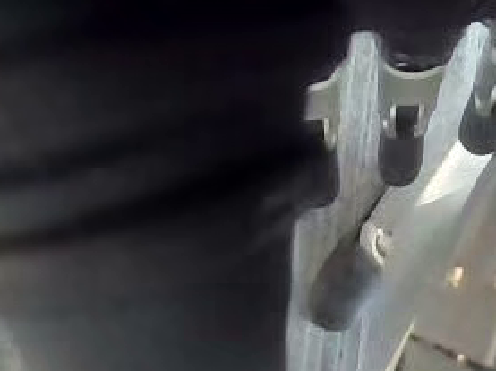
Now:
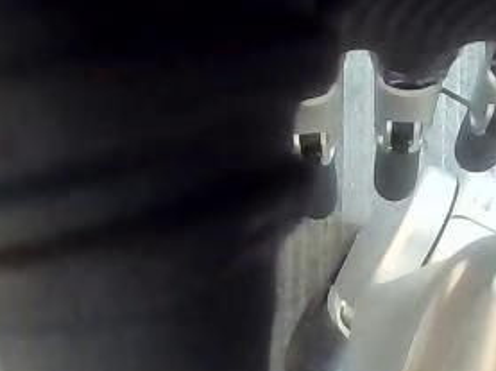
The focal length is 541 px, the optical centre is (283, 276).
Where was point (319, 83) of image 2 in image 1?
on the gripper
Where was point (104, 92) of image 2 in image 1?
on the gripper
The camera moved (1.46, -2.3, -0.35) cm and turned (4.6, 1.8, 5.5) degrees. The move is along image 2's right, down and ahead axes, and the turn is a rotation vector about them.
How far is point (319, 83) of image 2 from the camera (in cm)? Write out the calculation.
Same point in image 1: it moves with the camera, so can't triangulate
Estimated depth ≈ 6.4 cm
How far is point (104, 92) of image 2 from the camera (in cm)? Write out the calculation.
Same point in image 1: it moves with the camera, so can't triangulate
Estimated depth ≈ 5.0 cm
